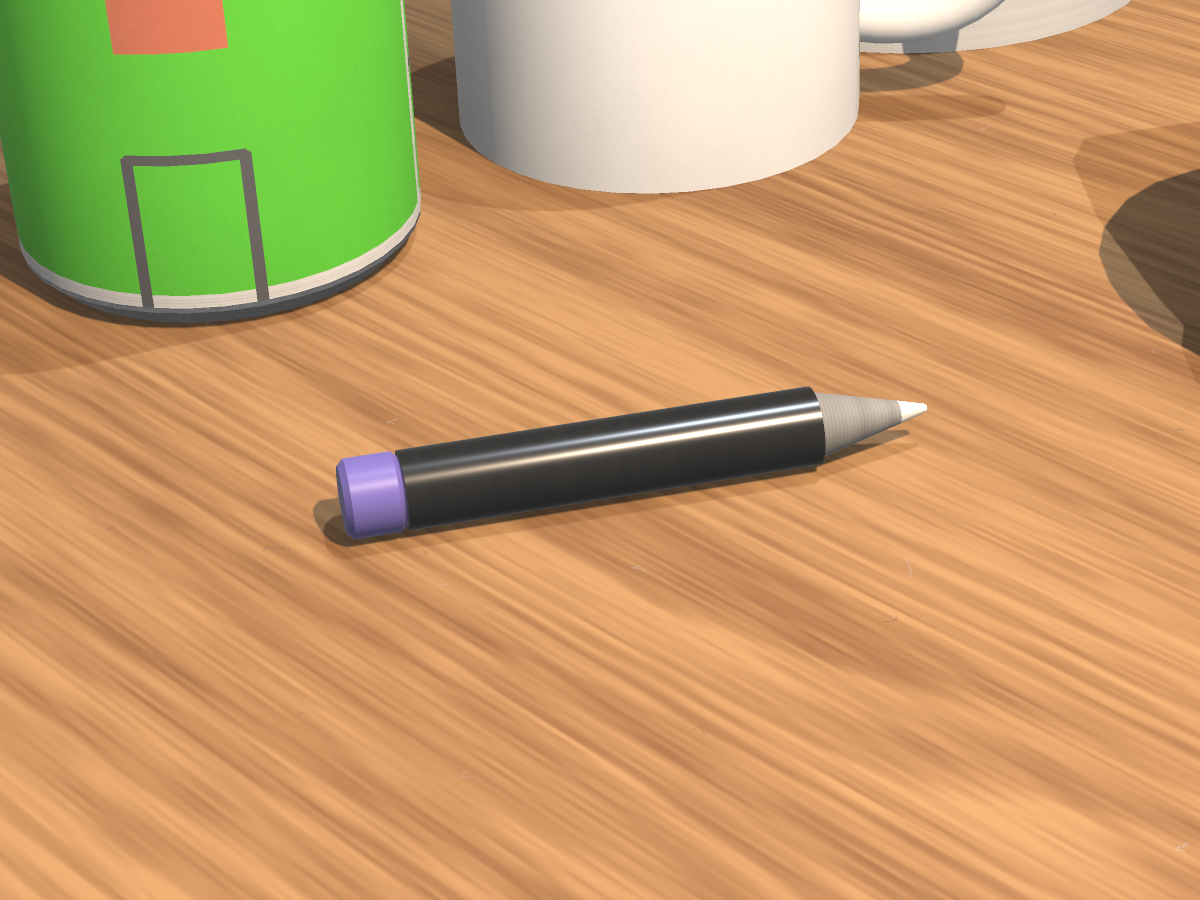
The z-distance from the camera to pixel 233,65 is 16 in.
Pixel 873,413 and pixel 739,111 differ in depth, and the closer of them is pixel 873,413.
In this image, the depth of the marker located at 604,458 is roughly 15 in.
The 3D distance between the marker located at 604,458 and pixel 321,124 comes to 3 in.
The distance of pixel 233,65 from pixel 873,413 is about 5 in.
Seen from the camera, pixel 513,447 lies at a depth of 15 in.
